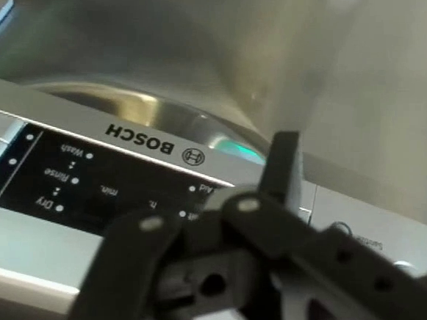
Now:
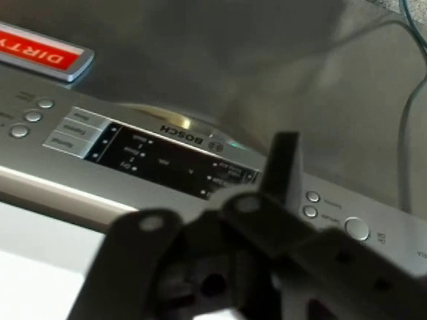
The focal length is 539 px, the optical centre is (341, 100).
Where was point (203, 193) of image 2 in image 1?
hidden
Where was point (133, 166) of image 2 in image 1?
[58, 205]
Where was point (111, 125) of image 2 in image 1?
[25, 131]
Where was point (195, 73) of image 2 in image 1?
[170, 19]
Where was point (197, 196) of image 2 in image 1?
hidden
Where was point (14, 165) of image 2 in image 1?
out of view
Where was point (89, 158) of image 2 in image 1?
out of view
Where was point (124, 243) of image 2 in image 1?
on the gripper
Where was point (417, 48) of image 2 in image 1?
out of view
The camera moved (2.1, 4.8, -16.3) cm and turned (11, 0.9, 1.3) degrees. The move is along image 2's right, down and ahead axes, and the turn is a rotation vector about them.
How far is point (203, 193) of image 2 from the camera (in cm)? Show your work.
In image 1: hidden, so can't triangulate
Estimated depth ~ 40.0 cm
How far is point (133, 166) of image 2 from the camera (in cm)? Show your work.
In image 1: (58, 205)
Lens distortion: small
Corrected for the turn = (58, 205) rotated by (-11, -0.9, -1.3) degrees = (33, 327)
Parallax in y = 327 - 166 = 161 px
Pixels from centre = 327 - 100 = 227 px
Depth = (focal length * move down - pixels from centre * move ahead) / parallax = (539 * 4.8 - 227 * (-16.3)) / 161 = (2587.2 - (-3700.1)) / 161 = 6287.3 / 161 = 39.1 cm
